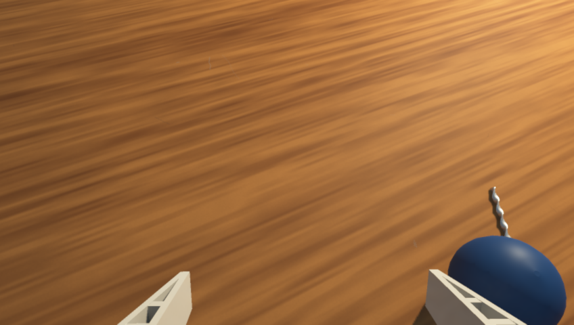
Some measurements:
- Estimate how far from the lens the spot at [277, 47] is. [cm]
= 25.2
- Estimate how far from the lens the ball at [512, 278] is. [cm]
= 11.9
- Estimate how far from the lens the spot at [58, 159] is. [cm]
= 18.4
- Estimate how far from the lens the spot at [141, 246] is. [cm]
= 15.9
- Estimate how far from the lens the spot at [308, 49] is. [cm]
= 25.2
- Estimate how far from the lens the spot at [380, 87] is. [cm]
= 23.2
